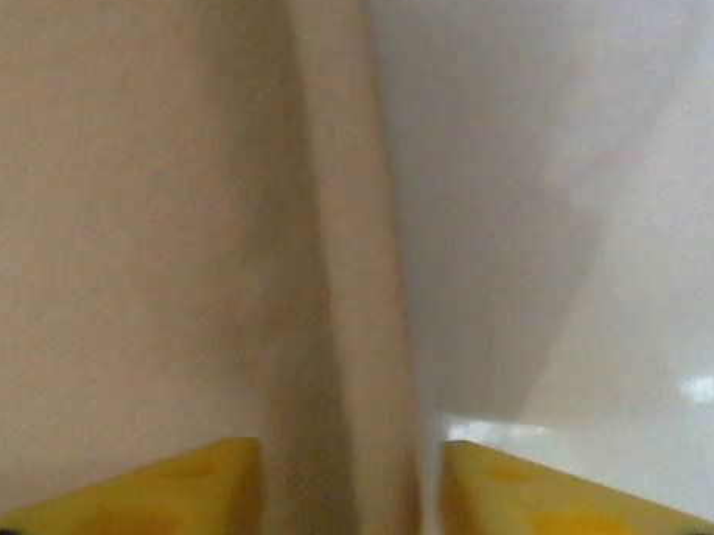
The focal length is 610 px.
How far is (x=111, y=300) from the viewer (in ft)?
0.342

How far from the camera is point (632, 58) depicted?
0.269 ft

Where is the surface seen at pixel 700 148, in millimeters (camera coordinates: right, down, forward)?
(47, -16, 84)

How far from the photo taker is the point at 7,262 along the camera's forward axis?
105mm

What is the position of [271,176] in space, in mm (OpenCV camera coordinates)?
(-13, -14, 95)

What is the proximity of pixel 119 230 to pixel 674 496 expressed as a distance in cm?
10.2

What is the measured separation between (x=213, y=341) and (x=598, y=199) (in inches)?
2.58

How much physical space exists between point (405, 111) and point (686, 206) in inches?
1.66

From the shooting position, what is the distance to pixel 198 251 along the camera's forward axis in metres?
0.100

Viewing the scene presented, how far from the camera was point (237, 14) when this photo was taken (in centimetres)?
8.8

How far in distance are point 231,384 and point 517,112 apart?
6.5 centimetres

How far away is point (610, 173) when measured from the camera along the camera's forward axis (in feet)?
0.287

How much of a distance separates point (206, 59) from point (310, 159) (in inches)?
0.85

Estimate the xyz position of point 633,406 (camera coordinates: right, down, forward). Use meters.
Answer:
(0.044, 0.022, 0.099)

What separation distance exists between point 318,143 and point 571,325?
48mm

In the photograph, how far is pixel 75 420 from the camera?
4.44 inches

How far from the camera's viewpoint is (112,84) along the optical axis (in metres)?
0.092

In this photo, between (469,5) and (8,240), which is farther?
(8,240)

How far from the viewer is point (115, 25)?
0.294 feet

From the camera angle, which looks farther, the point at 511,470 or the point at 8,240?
the point at 8,240
